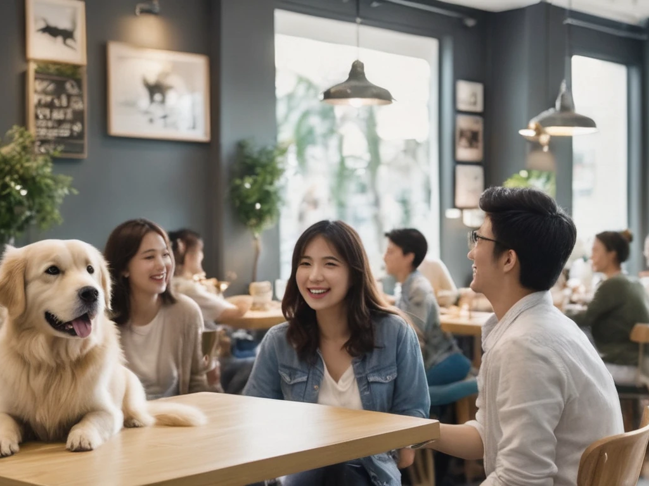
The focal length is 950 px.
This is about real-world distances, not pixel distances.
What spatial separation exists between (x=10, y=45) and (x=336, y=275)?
14.1 feet

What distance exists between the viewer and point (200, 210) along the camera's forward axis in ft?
23.8

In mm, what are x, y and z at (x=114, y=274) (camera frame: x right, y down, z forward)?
(-753, 112, 3419)

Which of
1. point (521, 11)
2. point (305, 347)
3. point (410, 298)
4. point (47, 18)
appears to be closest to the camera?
point (305, 347)

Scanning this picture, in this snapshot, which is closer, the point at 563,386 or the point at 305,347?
the point at 563,386

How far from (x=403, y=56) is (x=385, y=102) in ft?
10.7

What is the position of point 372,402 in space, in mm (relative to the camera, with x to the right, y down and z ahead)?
(136, 446, 2670)

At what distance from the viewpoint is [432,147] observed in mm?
9298

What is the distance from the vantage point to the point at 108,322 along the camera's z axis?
81.0 inches

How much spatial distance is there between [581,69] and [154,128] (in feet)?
17.1

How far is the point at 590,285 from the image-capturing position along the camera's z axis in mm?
9080

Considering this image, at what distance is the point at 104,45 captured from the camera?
675 cm

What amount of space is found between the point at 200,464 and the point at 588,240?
8.76 m

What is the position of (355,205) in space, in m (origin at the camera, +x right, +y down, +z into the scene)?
(0.28, -0.34, 8.72)

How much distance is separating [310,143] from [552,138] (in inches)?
107

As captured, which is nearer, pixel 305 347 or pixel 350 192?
pixel 305 347

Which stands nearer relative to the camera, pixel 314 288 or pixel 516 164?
pixel 314 288

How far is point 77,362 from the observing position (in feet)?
6.45

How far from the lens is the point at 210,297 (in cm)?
502

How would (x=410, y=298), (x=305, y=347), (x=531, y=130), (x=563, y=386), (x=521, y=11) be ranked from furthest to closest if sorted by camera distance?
(x=521, y=11), (x=531, y=130), (x=410, y=298), (x=305, y=347), (x=563, y=386)

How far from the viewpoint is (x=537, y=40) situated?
9.34 metres

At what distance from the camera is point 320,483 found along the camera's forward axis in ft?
8.28

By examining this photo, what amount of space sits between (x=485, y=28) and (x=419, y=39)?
874 mm
